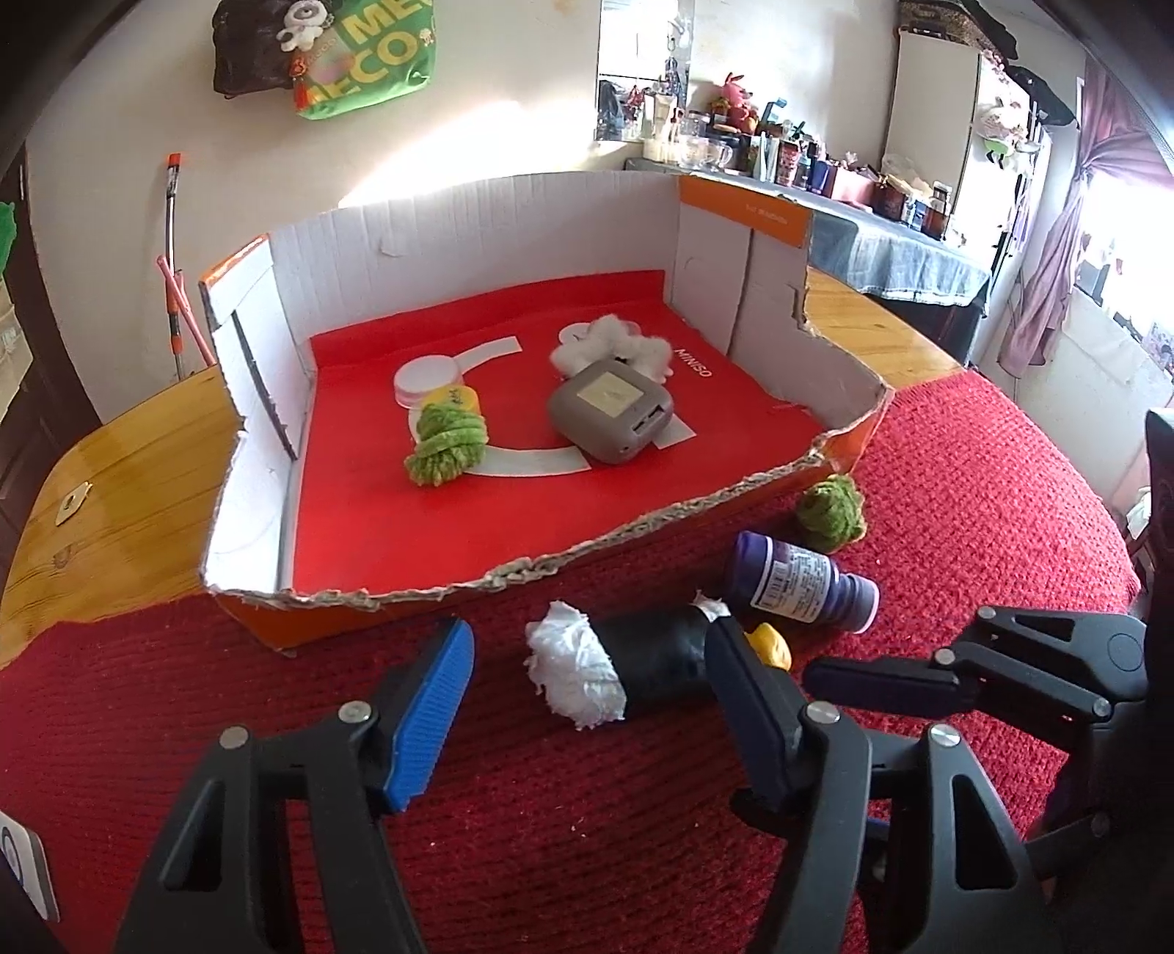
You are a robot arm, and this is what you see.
Input: The red cloth seen at (548,836) doesn't move. Which direction in the frame, up or down, does the green fuzzy scrunchie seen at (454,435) have to travel to reach it?
A) down
B) up
Output: A
Input: Tell me whether the red cloth seen at (548,836) has to head closer to the camera or farther from the camera to reach the green fuzzy scrunchie.
A) closer
B) farther
Output: B
Input: Hey, can you tell me if the green fuzzy scrunchie is narrower than 0.6 in?
A) Yes
B) No
Output: B
